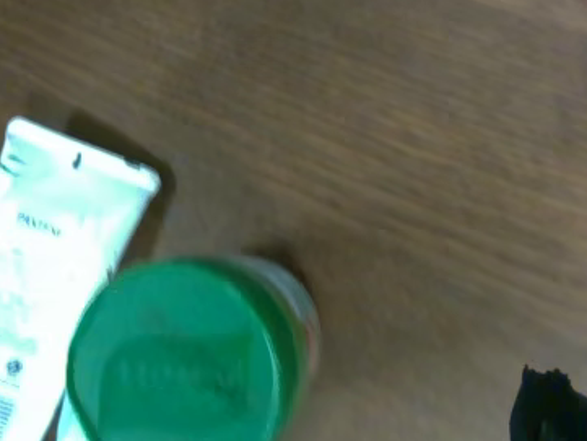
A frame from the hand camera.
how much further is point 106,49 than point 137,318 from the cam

around 0.099 meters

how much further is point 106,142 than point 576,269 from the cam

around 0.036 meters

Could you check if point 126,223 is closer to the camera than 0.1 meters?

no

